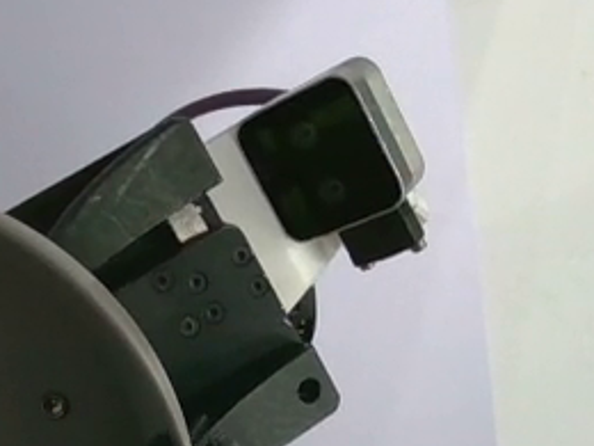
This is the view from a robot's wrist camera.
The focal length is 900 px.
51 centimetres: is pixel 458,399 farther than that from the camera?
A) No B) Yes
B) Yes
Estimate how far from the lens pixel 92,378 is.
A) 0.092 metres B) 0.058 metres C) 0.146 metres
C) 0.146 metres
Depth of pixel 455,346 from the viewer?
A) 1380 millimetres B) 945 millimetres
B) 945 millimetres
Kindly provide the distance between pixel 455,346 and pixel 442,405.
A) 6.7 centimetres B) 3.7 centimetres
A) 6.7 centimetres
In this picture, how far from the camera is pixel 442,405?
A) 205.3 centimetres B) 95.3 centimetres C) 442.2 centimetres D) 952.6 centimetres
B) 95.3 centimetres
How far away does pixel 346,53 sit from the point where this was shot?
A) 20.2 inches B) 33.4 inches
B) 33.4 inches
